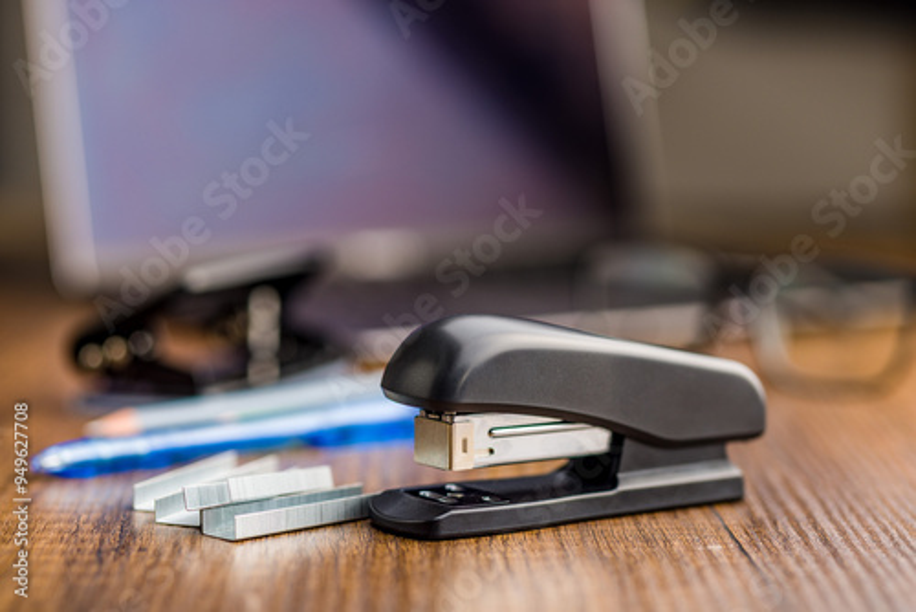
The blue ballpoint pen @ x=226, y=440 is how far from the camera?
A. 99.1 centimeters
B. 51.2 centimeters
B.
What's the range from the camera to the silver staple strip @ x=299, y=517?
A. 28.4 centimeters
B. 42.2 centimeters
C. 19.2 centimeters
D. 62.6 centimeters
B.
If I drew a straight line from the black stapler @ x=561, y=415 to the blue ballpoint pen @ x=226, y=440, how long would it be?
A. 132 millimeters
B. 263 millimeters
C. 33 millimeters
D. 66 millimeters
A.
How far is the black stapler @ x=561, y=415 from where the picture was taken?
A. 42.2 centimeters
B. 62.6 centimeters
A.
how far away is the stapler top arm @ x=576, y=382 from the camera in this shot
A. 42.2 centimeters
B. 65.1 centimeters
A.
